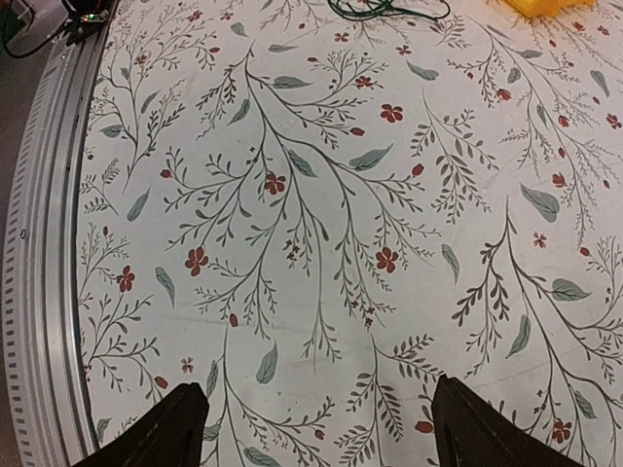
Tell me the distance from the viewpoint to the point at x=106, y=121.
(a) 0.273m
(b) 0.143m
(a) 0.273m
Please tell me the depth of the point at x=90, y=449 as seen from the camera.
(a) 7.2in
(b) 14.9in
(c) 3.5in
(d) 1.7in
(a) 7.2in
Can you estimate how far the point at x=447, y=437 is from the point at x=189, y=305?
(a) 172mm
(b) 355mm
(a) 172mm
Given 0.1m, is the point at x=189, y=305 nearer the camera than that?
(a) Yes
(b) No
(b) No
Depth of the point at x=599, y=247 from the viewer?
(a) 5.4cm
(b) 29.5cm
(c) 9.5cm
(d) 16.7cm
(d) 16.7cm
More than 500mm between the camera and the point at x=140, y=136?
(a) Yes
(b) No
(b) No
